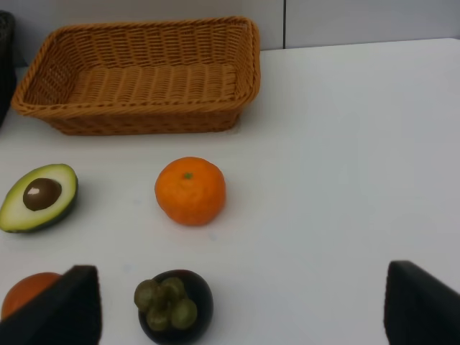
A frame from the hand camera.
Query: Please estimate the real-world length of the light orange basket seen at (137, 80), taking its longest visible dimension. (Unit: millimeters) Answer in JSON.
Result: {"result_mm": 312}
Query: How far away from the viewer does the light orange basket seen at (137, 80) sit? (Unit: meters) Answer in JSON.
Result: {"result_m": 0.656}
